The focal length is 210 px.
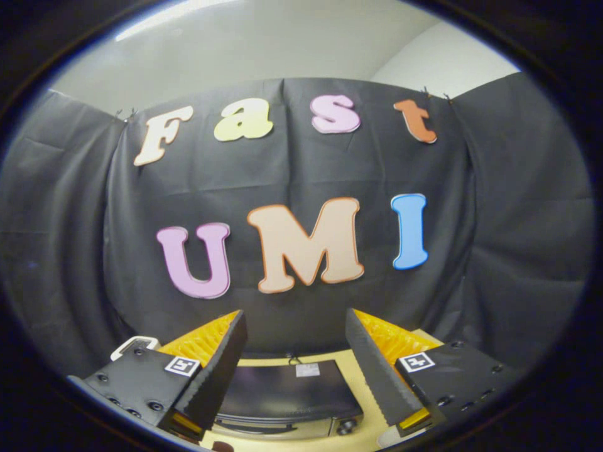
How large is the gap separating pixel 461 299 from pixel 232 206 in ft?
3.78

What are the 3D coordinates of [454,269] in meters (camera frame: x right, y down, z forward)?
(0.724, 0.227, 0.756)

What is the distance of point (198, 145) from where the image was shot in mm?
671

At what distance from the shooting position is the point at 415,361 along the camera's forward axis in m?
0.06

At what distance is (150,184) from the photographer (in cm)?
64.4

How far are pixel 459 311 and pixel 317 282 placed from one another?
798 millimetres

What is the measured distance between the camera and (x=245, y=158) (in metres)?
0.68

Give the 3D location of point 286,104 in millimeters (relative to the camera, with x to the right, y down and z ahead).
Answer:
(-60, -578, 711)

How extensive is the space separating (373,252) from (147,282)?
0.88m

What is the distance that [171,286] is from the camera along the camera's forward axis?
63.3 cm

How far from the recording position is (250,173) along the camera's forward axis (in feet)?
2.22

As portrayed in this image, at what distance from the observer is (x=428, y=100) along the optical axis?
2.610ft

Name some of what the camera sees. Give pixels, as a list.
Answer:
- pale yellow table (361,439)

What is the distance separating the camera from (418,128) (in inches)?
30.32

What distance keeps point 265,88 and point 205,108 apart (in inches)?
11.18
